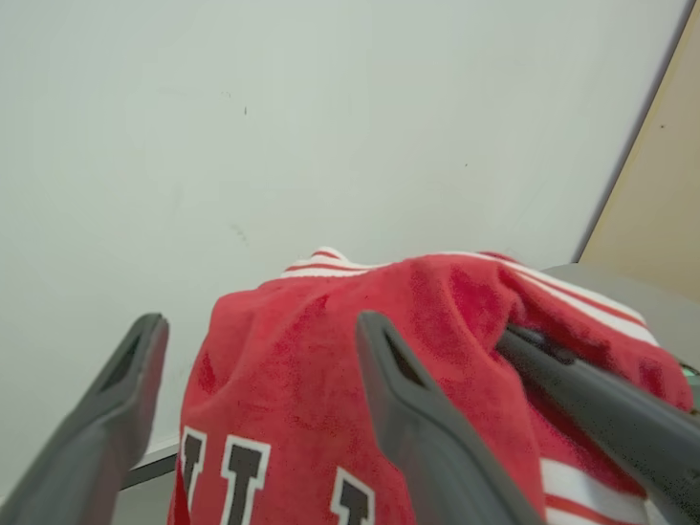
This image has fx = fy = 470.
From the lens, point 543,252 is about 152 cm away.
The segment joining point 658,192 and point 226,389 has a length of 162 cm.
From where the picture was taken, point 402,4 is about 73 cm away.
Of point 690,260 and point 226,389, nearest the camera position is point 226,389.
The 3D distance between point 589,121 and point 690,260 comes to 47 cm.
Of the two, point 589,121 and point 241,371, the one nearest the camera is point 241,371.
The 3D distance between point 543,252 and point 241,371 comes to 151 cm.
